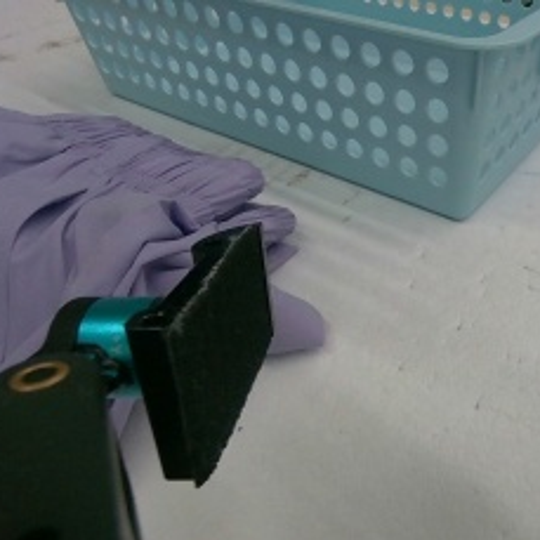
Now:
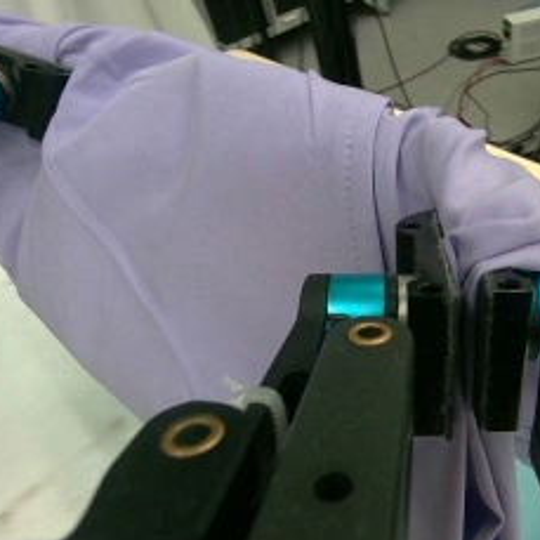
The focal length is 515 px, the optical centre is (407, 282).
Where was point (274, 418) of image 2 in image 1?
on the gripper
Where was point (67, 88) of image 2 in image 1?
out of view
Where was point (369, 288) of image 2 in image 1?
moved
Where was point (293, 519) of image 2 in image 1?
on the gripper
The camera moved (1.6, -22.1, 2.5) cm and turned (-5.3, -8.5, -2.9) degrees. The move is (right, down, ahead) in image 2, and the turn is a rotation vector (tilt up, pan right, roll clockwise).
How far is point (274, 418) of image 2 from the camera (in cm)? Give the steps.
In image 1: it moves with the camera, so can't triangulate
Estimated depth ≈ 6.5 cm
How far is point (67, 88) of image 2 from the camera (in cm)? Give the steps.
In image 1: out of view, so can't triangulate
Estimated depth ≈ 14.7 cm
